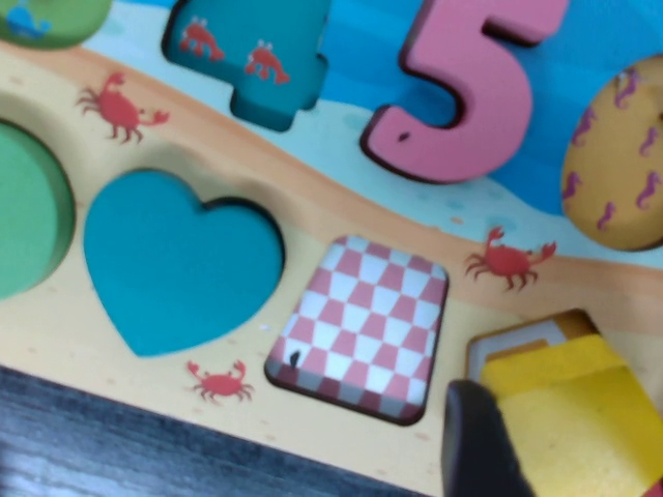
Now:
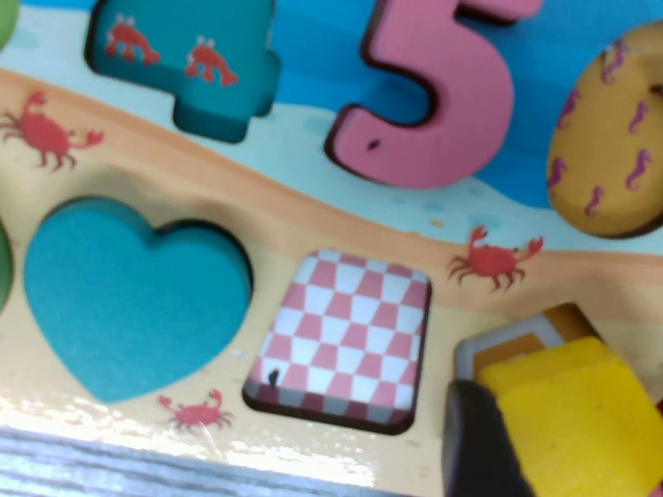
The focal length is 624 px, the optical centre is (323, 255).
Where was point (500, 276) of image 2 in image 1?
[514, 277]
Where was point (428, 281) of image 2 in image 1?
[446, 277]
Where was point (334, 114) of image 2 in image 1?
[370, 112]
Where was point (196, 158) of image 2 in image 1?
[246, 142]
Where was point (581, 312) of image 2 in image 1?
[590, 319]
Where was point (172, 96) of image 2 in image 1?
[231, 87]
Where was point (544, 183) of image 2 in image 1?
[559, 194]
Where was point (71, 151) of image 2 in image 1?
[140, 127]
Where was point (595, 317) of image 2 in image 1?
[602, 325]
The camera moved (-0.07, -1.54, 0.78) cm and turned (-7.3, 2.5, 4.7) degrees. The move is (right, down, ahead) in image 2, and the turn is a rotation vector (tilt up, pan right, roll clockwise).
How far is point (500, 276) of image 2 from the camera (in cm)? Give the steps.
Match in image 1: (514, 277)
Lens distortion: small
Without the rotation = (514, 277) rotated by (7.3, -2.5, -4.7) degrees = (483, 183)
Disparity in y = 183 − 276 = -93 px
Pixels from centre = 183 − 255 = -72 px
Depth = (focal length × move down − pixels from centre × move ahead) / disparity = (624 × (-1.54) − (-72) × 0.78) / (-93) = (-960.96 − (-56.16)) / (-93) = -904.8 / (-93) = 9.7 cm
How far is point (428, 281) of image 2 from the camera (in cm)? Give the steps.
Match in image 1: (446, 277)
Lens distortion: small
Without the rotation = (446, 277) rotated by (7.3, -2.5, -4.7) degrees = (417, 189)
Disparity in y = 189 − 281 = -92 px
Pixels from centre = 189 − 255 = -66 px
Depth = (focal length × move down − pixels from centre × move ahead) / disparity = (624 × (-1.54) − (-66) × 0.78) / (-92) = (-960.96 − (-51.48)) / (-92) = -909.48 / (-92) = 9.9 cm
